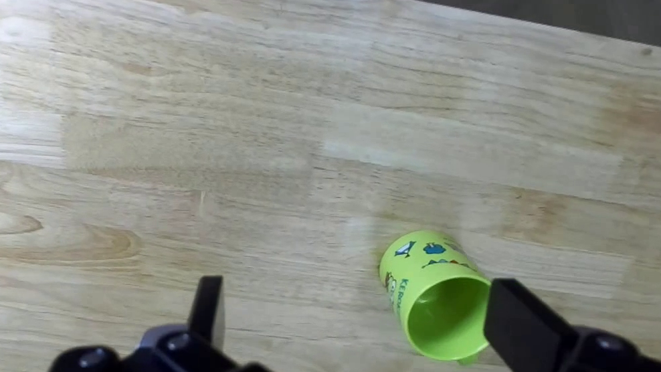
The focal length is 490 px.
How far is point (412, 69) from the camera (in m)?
0.421
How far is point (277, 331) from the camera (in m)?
0.527
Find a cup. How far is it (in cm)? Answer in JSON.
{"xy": [437, 320], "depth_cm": 48.0}
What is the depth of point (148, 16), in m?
0.400
